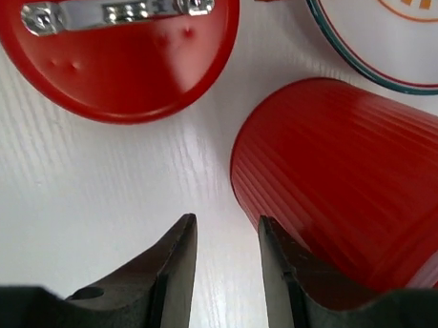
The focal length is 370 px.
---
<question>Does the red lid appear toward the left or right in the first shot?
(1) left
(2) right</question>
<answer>1</answer>
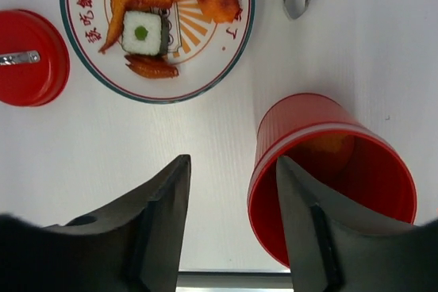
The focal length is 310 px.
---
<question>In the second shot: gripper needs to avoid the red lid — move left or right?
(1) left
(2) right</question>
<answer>2</answer>
